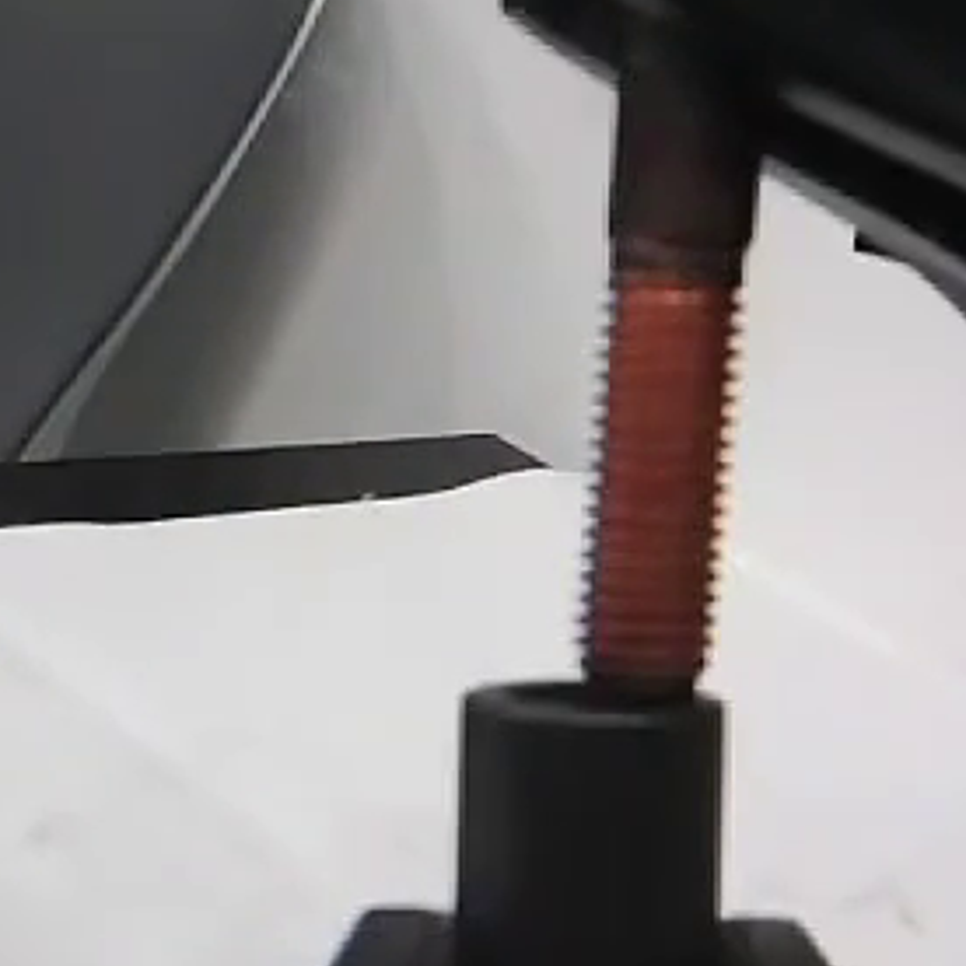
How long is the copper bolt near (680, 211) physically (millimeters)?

41 millimeters

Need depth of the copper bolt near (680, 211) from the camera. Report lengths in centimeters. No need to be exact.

11 centimeters

